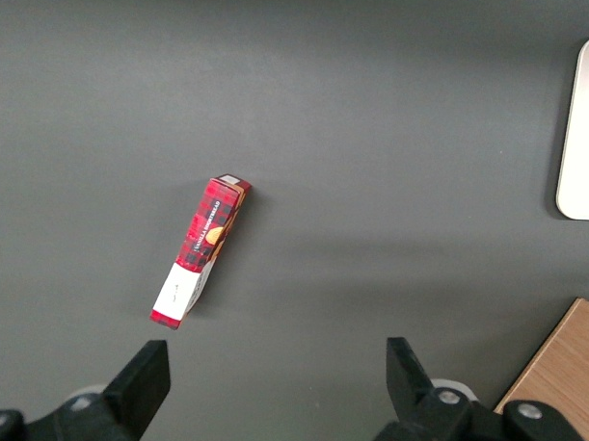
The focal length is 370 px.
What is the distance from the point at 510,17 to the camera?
0.508m

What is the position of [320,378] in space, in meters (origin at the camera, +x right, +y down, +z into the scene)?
(0.043, 0.261, 0.610)

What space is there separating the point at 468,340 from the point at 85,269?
2.012 feet

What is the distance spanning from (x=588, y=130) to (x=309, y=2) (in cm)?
43.9

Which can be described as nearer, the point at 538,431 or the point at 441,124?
the point at 538,431

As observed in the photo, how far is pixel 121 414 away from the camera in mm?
106

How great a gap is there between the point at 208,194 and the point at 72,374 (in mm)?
392

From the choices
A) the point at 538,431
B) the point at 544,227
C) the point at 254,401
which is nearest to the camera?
the point at 538,431

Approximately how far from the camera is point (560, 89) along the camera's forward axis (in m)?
0.524

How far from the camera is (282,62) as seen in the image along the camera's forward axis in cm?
52.0

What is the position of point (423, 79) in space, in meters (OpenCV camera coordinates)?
(0.182, -0.199, 0.521)

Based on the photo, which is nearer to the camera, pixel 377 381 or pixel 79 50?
pixel 79 50

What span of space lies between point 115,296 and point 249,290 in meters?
0.208

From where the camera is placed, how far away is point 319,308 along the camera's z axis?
0.587 meters

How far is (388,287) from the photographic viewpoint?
57.9cm

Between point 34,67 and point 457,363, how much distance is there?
776 millimetres

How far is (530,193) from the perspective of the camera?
551 millimetres

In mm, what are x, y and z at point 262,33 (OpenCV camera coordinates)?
(-44, -258, 514)

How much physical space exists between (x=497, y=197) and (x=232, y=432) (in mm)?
572

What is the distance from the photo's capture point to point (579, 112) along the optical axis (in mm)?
526

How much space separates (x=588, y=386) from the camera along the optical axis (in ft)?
1.631

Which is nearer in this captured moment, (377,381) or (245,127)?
(245,127)

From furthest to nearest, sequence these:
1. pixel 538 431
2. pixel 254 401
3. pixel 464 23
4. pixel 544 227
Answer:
pixel 254 401
pixel 544 227
pixel 464 23
pixel 538 431
